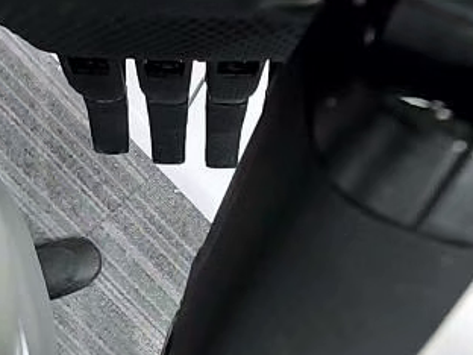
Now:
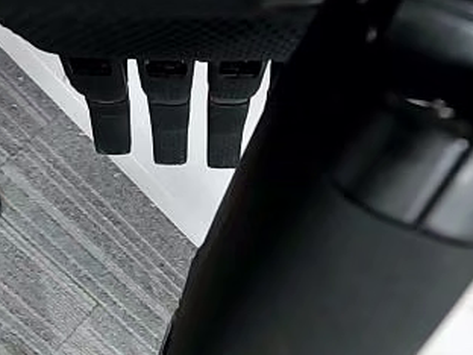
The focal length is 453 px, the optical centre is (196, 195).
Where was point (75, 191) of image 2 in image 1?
[169, 247]
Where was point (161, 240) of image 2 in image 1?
hidden
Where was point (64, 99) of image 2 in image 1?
hidden
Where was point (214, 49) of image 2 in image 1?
on the gripper
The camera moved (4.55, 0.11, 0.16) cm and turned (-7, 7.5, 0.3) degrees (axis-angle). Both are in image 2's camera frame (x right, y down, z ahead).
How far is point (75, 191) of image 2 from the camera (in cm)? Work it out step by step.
In image 1: (169, 247)
Lens distortion: small
Without the rotation = (169, 247) rotated by (7, -7.5, -0.3) degrees = (109, 192)
Disparity in x = 109 - 75 = 34 px
Pixels from centre = 109 - 196 = -87 px
Depth = (focal length * move right - pixels from centre * move ahead) / disparity = (453 * 4.55 - (-87) * 0.16) / 34 = (2061.15 - (-13.92)) / 34 = 2075.07 / 34 = 61.0 cm
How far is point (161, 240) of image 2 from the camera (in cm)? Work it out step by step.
In image 1: hidden, so can't triangulate
Depth ~ 65.6 cm
